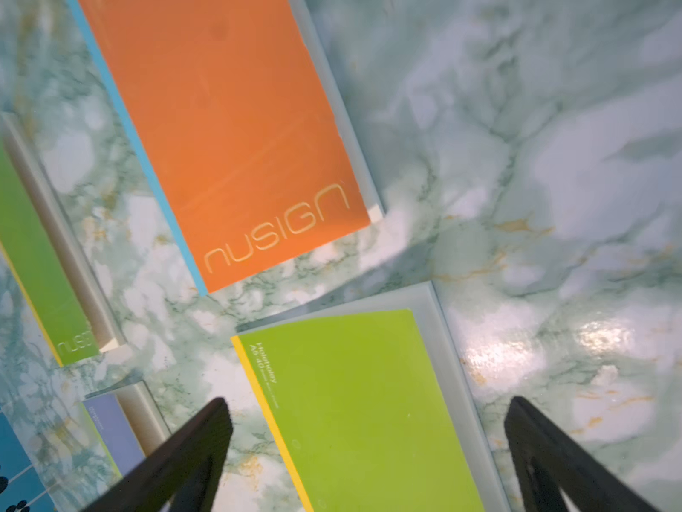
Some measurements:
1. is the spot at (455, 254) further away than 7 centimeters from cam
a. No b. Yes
b.
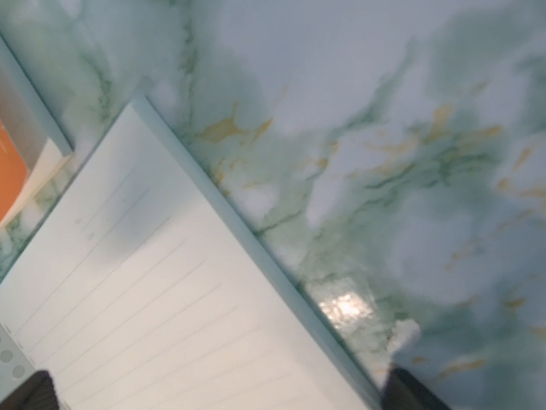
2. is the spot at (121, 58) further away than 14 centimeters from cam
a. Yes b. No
b.
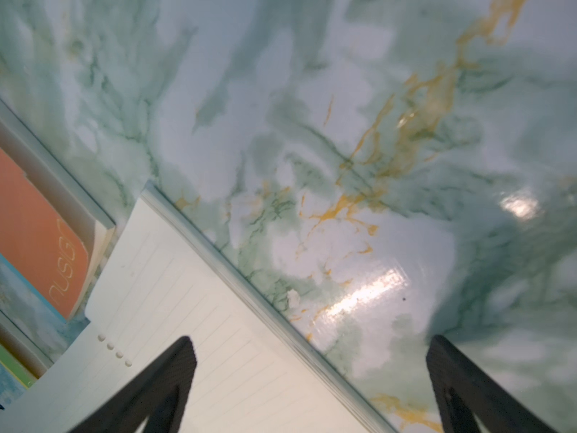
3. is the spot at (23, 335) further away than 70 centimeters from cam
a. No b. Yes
a.
